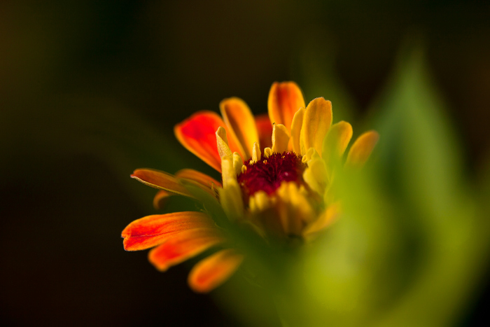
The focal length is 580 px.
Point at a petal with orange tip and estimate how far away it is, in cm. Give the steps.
Pixel: (162, 228)
Edges: (124, 239), (208, 216)
Apparent span = √((208 − 124)² + (239 − 216)²) = 87 px
Actual span ≈ 1.7 cm
Distance from the camera = focal length × actual span / apparent span = 580 × 1.7 / 87 = 11.3 cm
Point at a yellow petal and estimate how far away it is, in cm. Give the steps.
Pixel: (240, 123)
Edges: (229, 98), (250, 156)
Apparent span = √((250 − 229)² + (156 − 98)²) = 62 px
Actual span ≈ 1.4 cm
Distance from the camera = focal length × actual span / apparent span = 580 × 1.4 / 62 = 13.1 cm
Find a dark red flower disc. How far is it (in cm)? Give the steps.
Pixel: (271, 173)
Edges: (239, 184), (303, 163)
Apparent span = √((303 − 239)² + (184 − 163)²) = 67 px
Actual span ≈ 1.4 cm
Distance from the camera = focal length × actual span / apparent span = 580 × 1.4 / 67 = 12.1 cm
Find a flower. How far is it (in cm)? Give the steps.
Pixel: (250, 183)
Edges: (128, 250), (344, 122)
Apparent span = √((344 − 128)² + (250 − 122)²) = 251 px
Actual span ≈ 5.0 cm
Distance from the camera = focal length × actual span / apparent span = 580 × 5.0 / 251 = 11.6 cm
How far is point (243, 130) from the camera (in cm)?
13.3
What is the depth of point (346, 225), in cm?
10.2
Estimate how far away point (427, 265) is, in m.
0.10
